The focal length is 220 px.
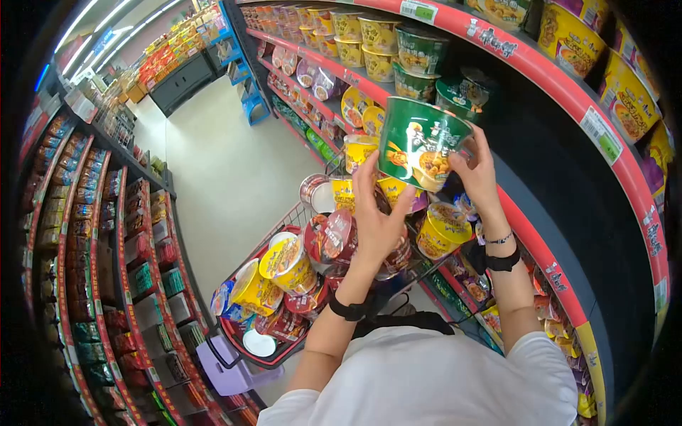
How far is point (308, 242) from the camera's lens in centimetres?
53.5

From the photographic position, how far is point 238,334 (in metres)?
0.579

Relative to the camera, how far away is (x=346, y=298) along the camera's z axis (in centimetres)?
31.2

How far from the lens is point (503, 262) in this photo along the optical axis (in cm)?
27.8

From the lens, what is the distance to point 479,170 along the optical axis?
268 millimetres

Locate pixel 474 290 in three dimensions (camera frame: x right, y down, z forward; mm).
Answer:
(537, 334, 785)

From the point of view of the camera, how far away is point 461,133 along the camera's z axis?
9.49 inches

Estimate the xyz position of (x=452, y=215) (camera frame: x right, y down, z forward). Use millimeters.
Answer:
(271, 6, 523)

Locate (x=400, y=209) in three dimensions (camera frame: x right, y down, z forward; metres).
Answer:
(0.067, -0.004, 0.280)

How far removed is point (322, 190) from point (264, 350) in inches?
21.26

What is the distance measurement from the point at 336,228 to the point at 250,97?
1.742 metres

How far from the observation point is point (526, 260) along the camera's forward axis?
1.422ft

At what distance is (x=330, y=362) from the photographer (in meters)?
0.312

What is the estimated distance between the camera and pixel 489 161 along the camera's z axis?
0.859 ft

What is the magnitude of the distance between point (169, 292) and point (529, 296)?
1769 mm

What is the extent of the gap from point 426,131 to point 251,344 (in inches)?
26.98
